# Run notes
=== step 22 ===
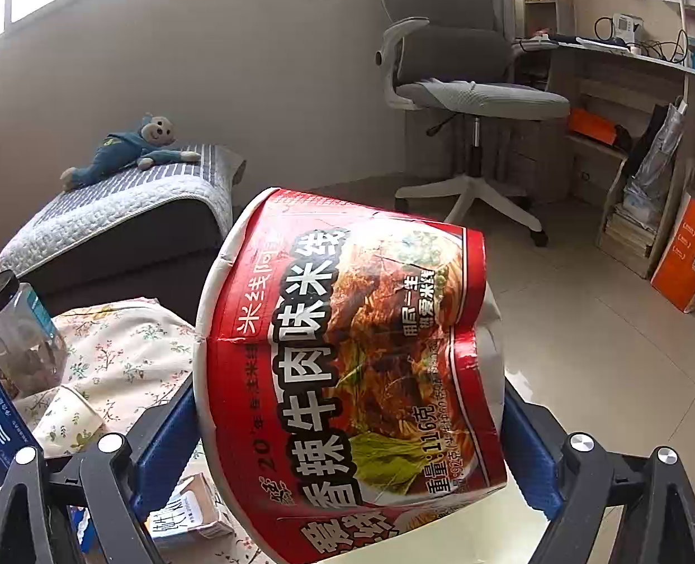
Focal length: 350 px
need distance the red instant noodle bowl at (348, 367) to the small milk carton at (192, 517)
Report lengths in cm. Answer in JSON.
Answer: {"estimate_cm": 22.9}
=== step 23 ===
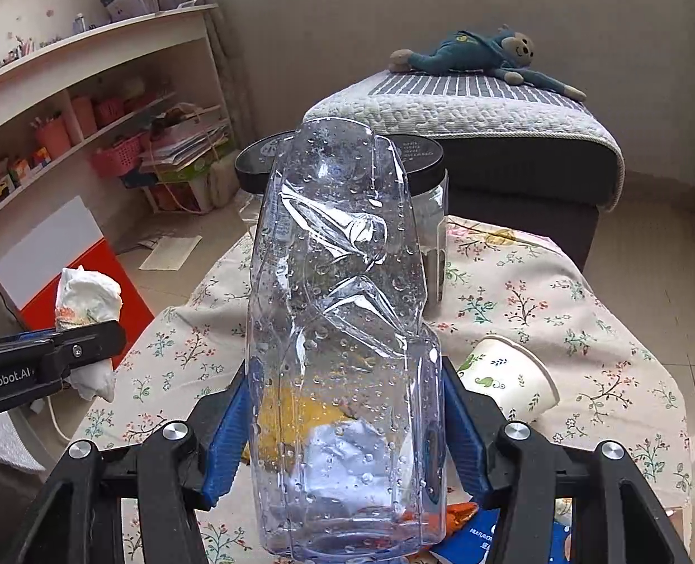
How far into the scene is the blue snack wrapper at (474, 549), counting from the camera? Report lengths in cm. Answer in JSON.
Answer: {"estimate_cm": 15.7}
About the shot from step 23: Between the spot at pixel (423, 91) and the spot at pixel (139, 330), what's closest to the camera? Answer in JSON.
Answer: {"estimate": "spot at pixel (423, 91)"}
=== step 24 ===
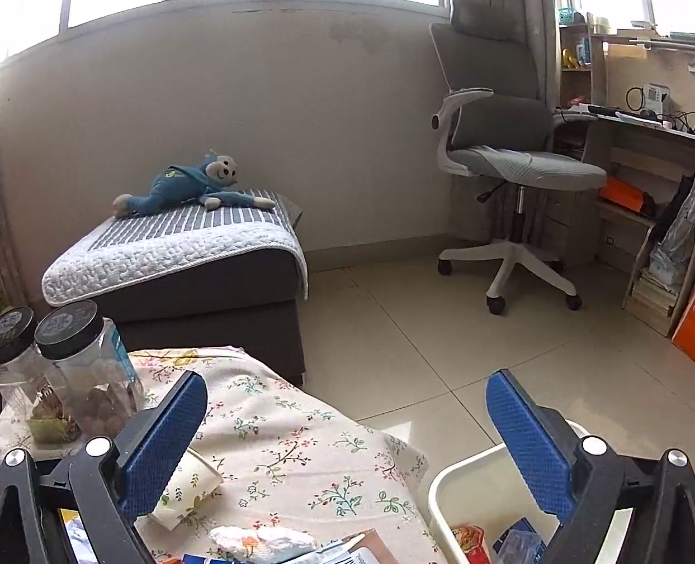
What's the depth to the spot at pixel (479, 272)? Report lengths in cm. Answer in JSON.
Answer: {"estimate_cm": 129.6}
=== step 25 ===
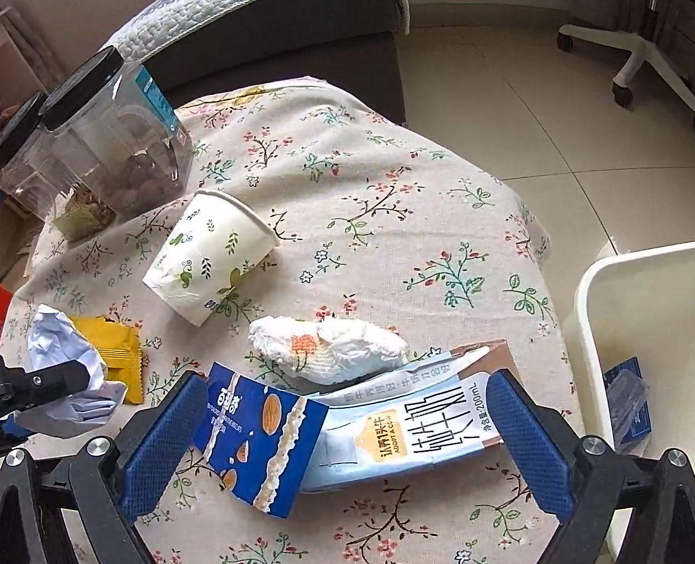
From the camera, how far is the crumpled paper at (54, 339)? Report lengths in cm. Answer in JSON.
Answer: {"estimate_cm": 15.7}
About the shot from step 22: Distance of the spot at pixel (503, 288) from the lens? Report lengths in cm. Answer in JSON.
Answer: {"estimate_cm": 85.4}
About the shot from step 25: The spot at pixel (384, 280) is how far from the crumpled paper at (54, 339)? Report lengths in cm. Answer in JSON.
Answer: {"estimate_cm": 22.0}
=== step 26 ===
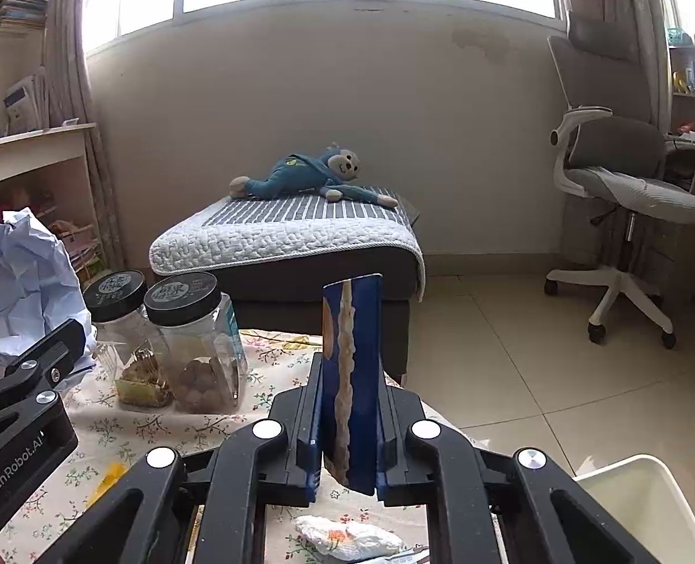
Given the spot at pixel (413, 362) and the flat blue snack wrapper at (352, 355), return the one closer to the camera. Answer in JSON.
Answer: {"estimate": "flat blue snack wrapper at (352, 355)"}
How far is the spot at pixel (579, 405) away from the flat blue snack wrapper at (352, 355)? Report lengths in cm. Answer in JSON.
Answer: {"estimate_cm": 84.2}
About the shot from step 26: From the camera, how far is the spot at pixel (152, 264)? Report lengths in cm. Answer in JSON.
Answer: {"estimate_cm": 65.0}
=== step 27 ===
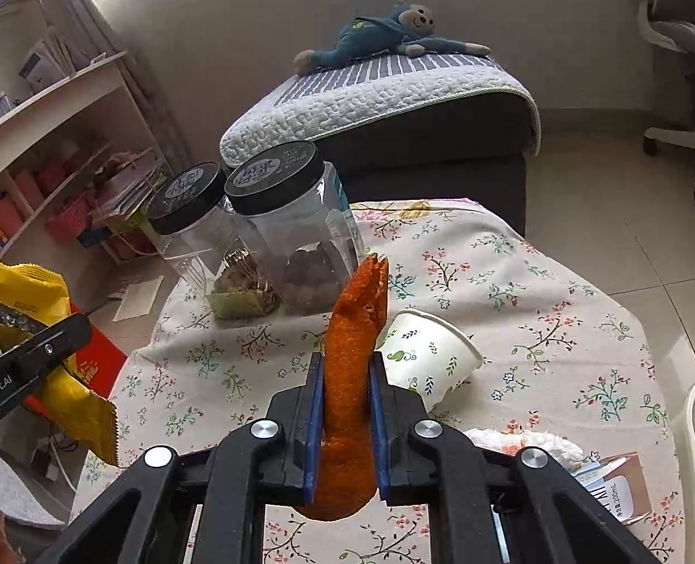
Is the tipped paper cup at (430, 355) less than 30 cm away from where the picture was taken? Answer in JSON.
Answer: {"estimate": true}
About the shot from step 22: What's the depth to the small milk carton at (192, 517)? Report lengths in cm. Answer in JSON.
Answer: {"estimate_cm": 19.7}
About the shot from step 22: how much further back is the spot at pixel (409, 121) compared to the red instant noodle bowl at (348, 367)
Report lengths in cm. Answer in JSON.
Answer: {"estimate_cm": 114.4}
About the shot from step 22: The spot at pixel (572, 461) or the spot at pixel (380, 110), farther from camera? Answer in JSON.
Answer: {"estimate": "spot at pixel (380, 110)"}
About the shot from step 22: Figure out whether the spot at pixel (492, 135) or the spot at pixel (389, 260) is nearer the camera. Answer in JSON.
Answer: {"estimate": "spot at pixel (389, 260)"}
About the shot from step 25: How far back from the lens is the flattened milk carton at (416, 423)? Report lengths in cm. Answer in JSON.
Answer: {"estimate_cm": 15.4}
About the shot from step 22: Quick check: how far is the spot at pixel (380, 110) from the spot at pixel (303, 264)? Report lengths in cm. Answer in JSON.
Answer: {"estimate_cm": 132.0}
